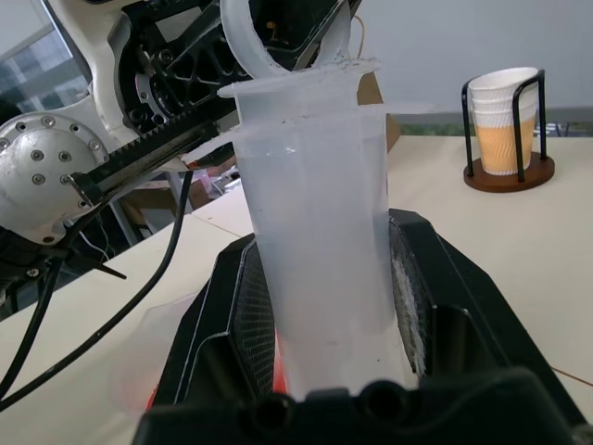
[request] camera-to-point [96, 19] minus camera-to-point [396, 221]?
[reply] 4.2 cm
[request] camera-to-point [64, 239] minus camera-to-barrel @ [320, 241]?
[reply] 13.8 cm
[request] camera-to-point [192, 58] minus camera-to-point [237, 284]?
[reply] 4.8 cm
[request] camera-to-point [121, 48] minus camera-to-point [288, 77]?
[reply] 5.6 cm
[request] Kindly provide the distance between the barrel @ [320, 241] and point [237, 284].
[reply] 2.0 cm
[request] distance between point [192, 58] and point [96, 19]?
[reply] 4.1 cm
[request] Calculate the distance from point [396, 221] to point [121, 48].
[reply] 11.5 cm
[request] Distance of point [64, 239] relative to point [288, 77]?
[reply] 20.2 cm
